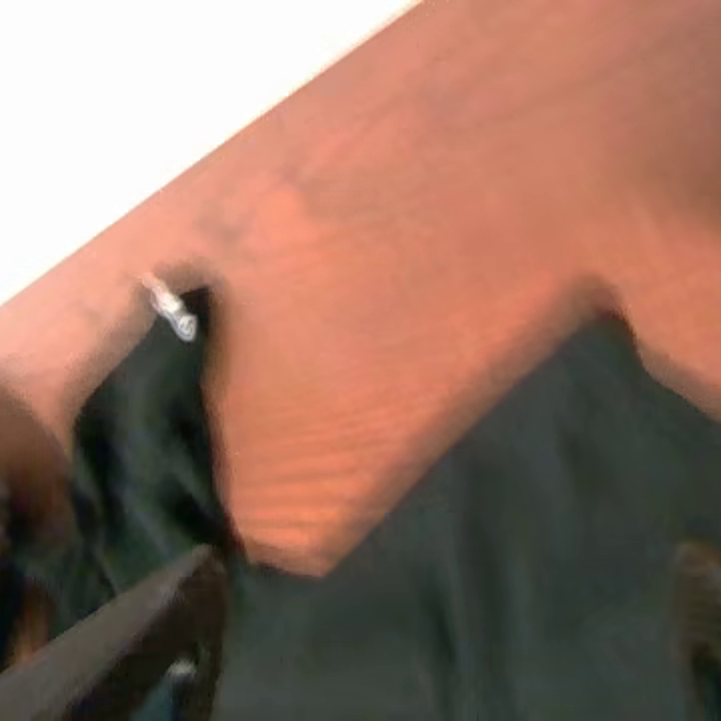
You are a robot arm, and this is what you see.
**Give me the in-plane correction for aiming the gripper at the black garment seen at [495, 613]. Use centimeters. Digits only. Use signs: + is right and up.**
(+2.2, -14.8)

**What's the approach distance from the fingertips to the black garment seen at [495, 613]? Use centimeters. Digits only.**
13.9

